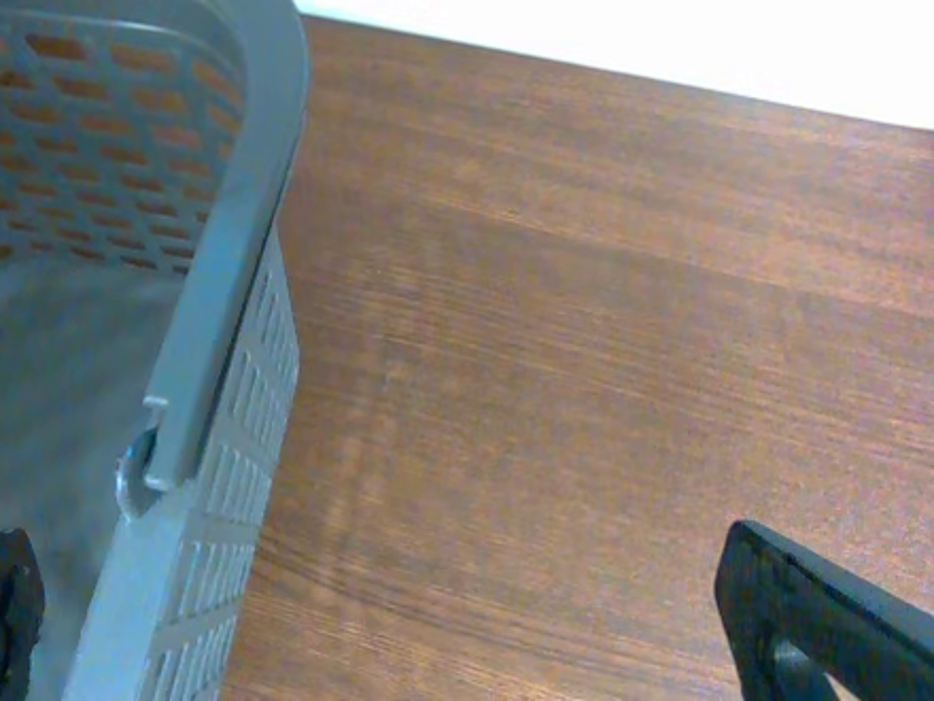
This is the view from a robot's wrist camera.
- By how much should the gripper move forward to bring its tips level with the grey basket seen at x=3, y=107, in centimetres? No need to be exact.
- Around 26 cm.
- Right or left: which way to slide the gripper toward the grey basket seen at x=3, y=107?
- Left.
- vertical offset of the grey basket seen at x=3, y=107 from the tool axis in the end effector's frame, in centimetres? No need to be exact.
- Up 2 cm.
